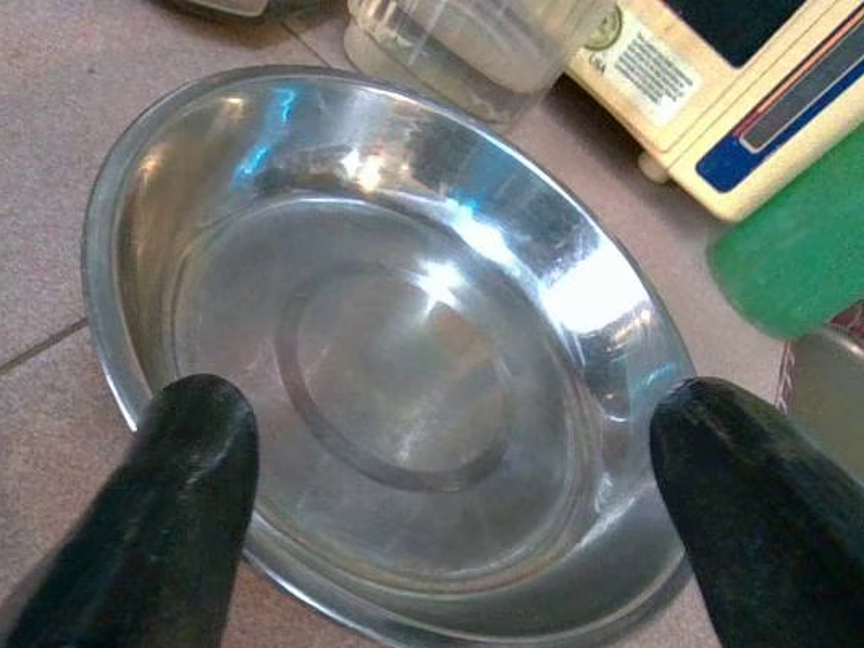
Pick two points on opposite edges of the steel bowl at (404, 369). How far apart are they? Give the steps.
Actual size: about 15.4 cm
Endpoints: (161, 99), (635, 624)
Size in pixels = sqrt((635 - 161)^2 + (624 - 99)^2) = 707 px
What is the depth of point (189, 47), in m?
0.206
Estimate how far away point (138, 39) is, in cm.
19.7
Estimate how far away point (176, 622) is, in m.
0.066
